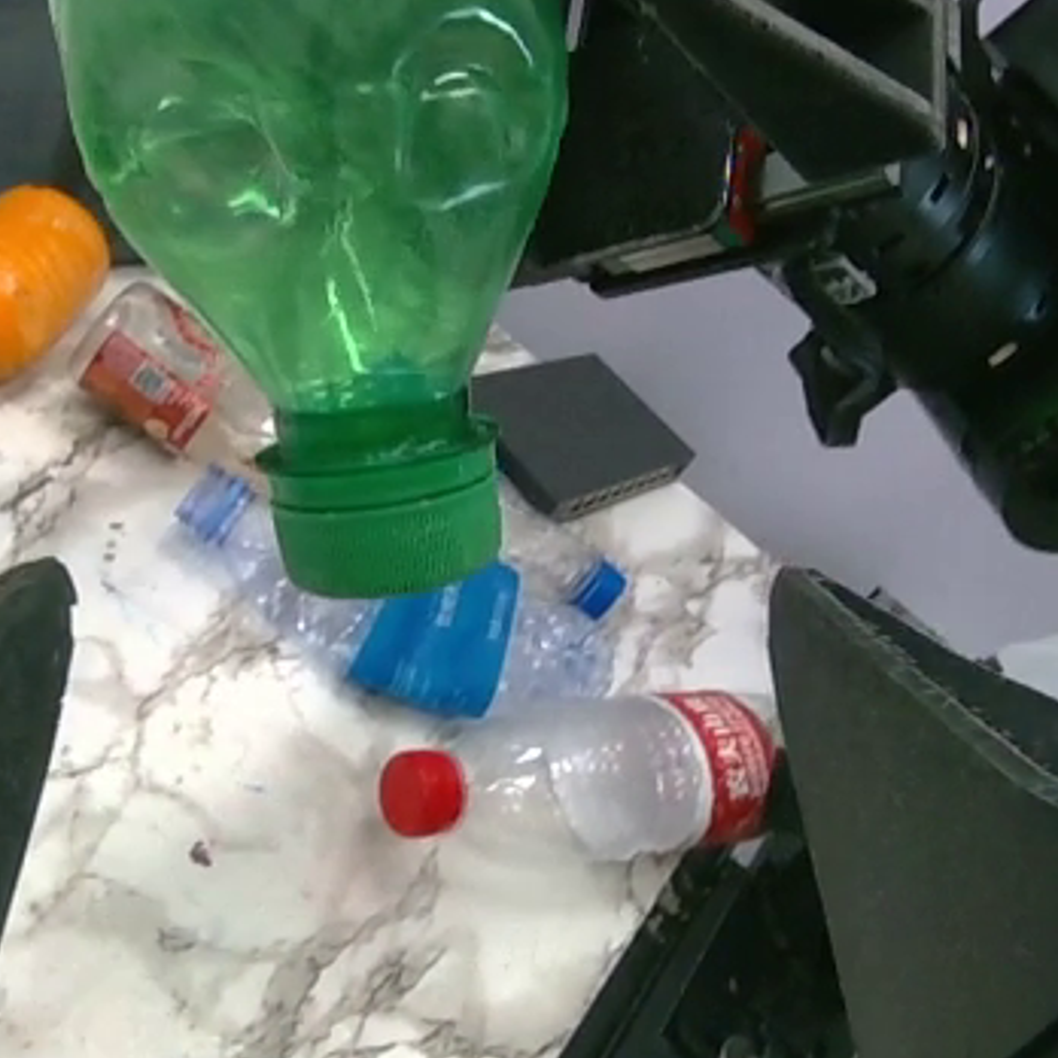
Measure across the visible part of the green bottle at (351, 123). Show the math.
Real span ≈ 5.7 cm
Endpoints: (89, 167), (562, 88)
Span in pixels = √((562 − 89)² + (167 − 88)²) = 480 px
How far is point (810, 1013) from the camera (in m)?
0.486
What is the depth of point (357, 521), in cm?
14.6
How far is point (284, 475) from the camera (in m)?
0.149
